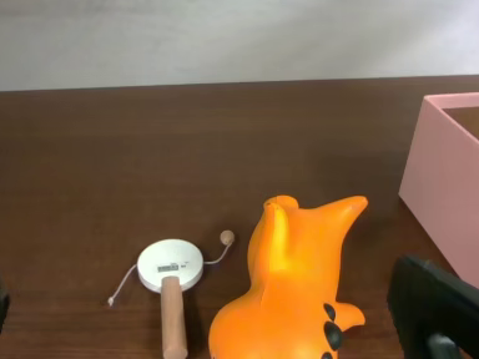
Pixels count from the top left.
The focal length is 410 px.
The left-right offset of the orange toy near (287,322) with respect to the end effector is 1.8 in to the right.
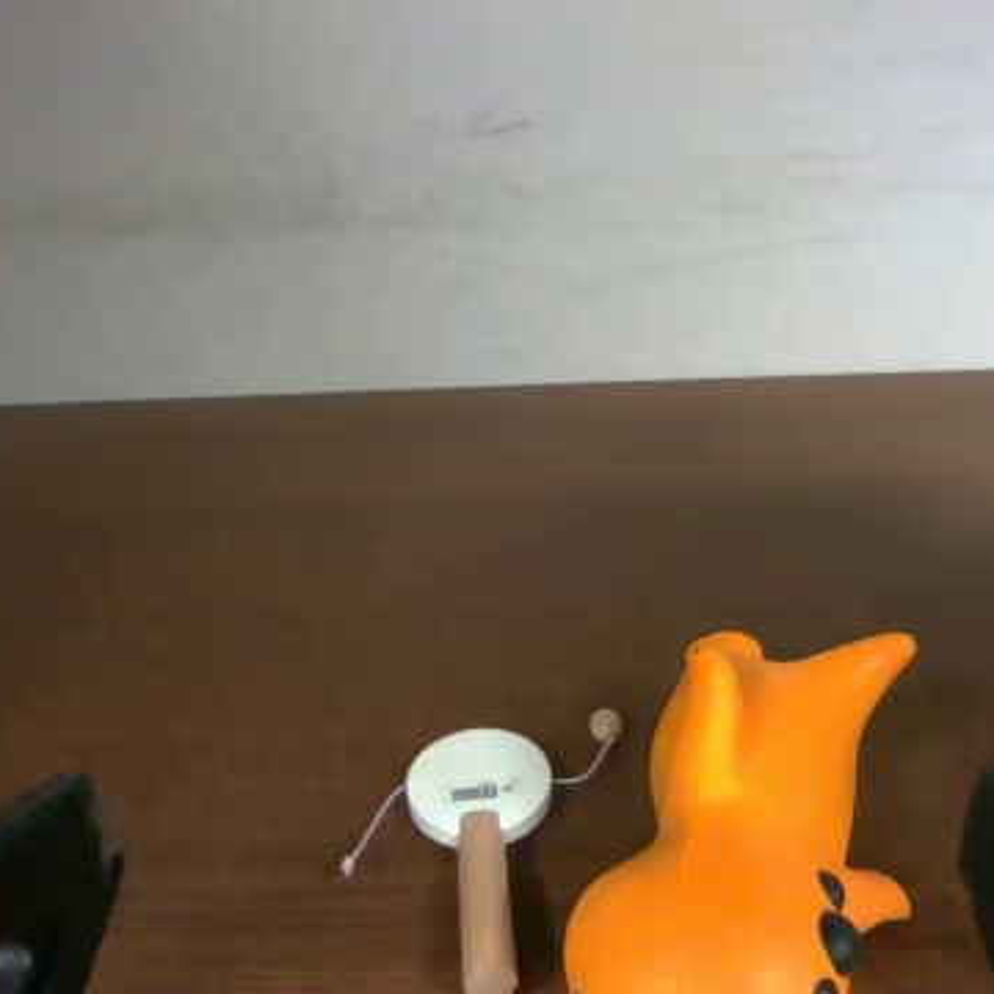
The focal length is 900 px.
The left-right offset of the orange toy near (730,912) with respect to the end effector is 1.7 in to the right.
